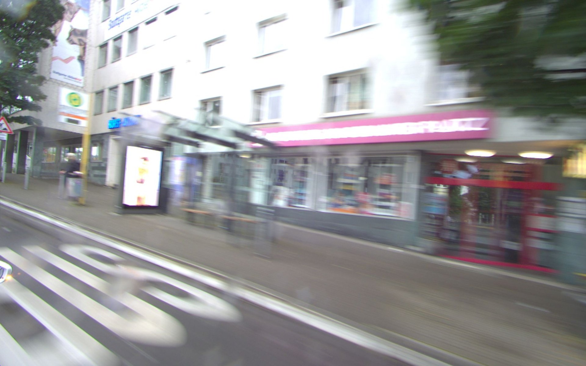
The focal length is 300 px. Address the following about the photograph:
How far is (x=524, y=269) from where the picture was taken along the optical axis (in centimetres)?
839

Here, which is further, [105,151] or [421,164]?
[105,151]

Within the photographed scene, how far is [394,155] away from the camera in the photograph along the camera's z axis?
372 inches

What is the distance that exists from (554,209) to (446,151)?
3.32 metres

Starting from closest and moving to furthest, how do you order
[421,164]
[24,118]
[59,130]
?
[421,164] → [24,118] → [59,130]

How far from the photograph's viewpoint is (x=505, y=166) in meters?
8.83

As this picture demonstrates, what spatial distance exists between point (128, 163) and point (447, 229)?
42.5 ft

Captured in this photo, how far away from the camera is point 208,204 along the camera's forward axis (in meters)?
13.4

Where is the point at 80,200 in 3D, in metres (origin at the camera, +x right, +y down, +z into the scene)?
(-6.80, 0.29, 9.58)

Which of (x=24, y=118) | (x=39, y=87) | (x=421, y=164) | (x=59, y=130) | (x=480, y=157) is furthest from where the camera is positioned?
(x=59, y=130)

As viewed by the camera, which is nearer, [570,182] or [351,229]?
[570,182]

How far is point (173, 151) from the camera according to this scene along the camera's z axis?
15.1 metres

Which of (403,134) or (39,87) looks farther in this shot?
(39,87)

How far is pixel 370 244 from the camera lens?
351 inches

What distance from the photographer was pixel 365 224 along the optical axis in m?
9.83

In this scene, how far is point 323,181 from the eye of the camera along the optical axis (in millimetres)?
10886

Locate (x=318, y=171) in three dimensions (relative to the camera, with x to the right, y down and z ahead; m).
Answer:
(0.89, -0.69, 10.97)

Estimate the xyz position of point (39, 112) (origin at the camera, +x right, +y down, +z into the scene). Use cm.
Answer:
(-1590, -471, 1878)

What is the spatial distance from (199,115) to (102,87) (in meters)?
10.8

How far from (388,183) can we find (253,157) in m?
5.84

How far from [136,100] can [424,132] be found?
16.0 meters

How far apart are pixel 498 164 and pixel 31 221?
14.0 m

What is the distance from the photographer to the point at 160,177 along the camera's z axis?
9733 millimetres
